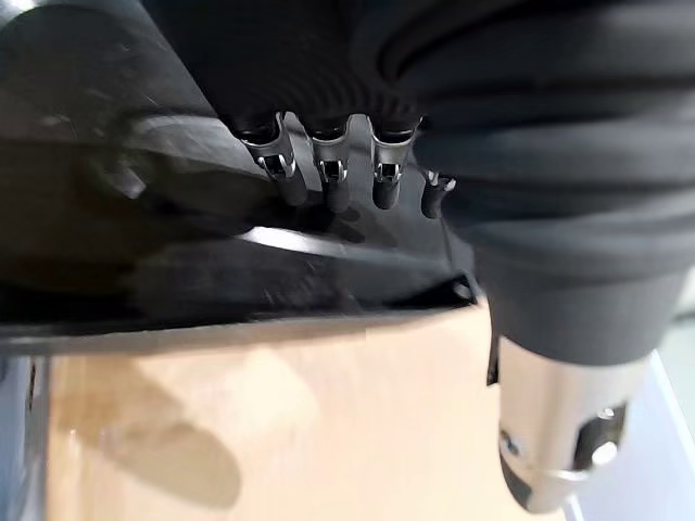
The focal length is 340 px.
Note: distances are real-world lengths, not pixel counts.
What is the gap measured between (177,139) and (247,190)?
0.108 feet

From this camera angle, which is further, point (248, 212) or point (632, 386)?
point (248, 212)

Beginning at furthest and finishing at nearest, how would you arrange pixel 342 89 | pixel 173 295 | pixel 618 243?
pixel 173 295, pixel 342 89, pixel 618 243

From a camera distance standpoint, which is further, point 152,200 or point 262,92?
point 152,200

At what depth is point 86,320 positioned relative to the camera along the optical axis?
0.379 feet

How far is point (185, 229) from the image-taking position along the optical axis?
0.14m

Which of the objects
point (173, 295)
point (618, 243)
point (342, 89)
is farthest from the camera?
point (173, 295)

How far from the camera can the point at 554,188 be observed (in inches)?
2.01

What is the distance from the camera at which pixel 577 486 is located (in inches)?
3.32

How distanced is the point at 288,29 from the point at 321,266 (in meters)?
0.11

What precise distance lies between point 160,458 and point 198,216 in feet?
0.34

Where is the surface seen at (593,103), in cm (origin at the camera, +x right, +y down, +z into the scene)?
(3.1, -2.3, 4.5)

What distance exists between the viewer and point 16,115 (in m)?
0.12

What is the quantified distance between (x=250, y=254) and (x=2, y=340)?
0.268 feet

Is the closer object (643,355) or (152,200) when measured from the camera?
(643,355)

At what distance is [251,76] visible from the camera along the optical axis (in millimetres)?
76

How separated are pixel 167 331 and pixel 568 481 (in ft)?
0.44

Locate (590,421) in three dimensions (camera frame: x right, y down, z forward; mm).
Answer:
(48, 29, 70)

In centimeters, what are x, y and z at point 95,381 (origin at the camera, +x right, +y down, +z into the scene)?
(-10.7, 4.2, 14.0)

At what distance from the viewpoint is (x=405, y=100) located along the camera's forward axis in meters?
0.07

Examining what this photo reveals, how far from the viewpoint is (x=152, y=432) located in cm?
14.8

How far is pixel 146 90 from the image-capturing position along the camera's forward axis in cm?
13.8

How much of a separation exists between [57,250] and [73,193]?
21 millimetres
